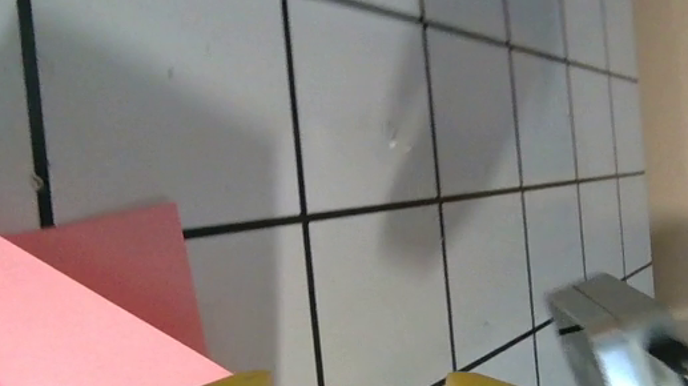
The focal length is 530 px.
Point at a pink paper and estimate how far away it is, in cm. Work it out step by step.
Position in the image: (128, 256)
Edge pixels: (105, 297), (160, 205)
Apparent size = sqrt((160 - 105)^2 + (297 - 205)^2) = 107 px
Real size: about 3.4 cm
Depth = focal length * real size / apparent size = 530 * 3.4 / 107 = 16.8 cm
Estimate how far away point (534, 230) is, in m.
0.379
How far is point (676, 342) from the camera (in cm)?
14.2
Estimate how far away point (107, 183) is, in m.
0.168
